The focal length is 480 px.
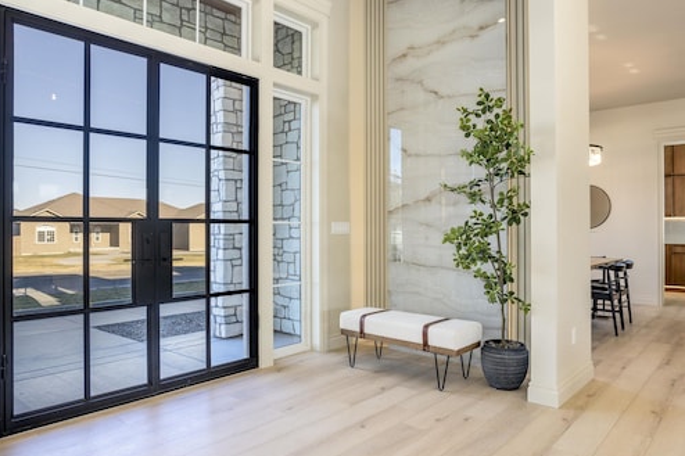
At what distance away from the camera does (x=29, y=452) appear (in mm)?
2483

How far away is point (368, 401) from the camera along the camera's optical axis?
125 inches

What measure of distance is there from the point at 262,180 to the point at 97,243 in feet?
4.38

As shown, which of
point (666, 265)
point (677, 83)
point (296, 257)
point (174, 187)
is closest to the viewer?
point (174, 187)

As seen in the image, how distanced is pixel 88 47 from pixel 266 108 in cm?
135

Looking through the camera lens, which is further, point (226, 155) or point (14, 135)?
point (226, 155)

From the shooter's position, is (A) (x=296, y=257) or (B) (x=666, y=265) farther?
(B) (x=666, y=265)

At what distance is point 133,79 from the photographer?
3207 millimetres

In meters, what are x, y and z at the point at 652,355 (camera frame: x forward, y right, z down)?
(4.32, 2.80, 1.15)

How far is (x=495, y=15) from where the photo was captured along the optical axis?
3871 millimetres

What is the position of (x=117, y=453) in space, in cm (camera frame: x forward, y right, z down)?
(246, -113, 114)

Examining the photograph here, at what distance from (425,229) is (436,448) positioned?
88.3 inches

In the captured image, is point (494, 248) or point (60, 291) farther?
point (494, 248)

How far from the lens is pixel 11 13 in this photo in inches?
105

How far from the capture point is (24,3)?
106 inches

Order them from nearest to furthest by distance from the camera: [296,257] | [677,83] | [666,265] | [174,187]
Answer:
[174,187] < [296,257] < [677,83] < [666,265]

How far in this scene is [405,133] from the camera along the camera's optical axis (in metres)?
4.55

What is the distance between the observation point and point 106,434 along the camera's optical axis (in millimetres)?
2692

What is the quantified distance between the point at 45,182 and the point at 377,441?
2390mm

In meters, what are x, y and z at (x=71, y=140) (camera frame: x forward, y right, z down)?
(2.95, -1.63, -0.53)

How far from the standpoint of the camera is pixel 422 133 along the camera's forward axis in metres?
4.42

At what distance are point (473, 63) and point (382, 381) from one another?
268cm

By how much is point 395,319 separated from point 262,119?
1908 mm
